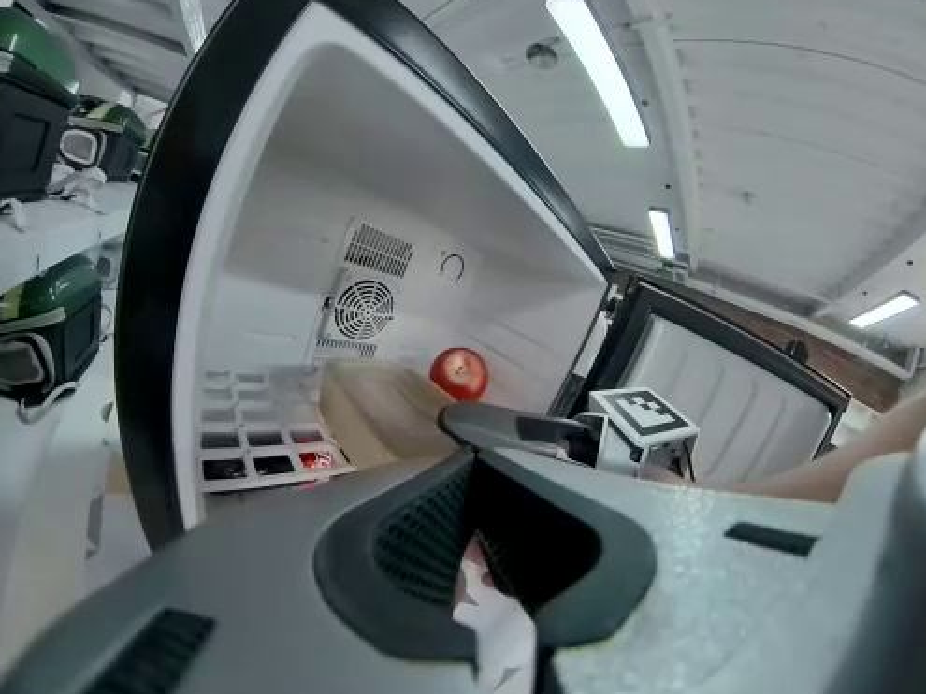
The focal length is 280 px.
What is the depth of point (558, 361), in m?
0.361
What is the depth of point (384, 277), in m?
0.353
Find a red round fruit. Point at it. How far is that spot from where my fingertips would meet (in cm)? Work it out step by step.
Where the fingertips would meet: at (486, 442), depth ≈ 11.0 cm
Red round fruit: at (461, 373), depth ≈ 35.0 cm
Ahead = object depth − fingertip depth = 35.0 − 11.0 = 24.0 cm
Right of the fingertips ≈ -1.5 cm
Down from the fingertips ≈ 2.3 cm
Total distance = √(ahead² + right² + down²) = √(24.0² + (-1.5)² + 2.3²) = 24.2 cm
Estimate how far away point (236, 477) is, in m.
0.137
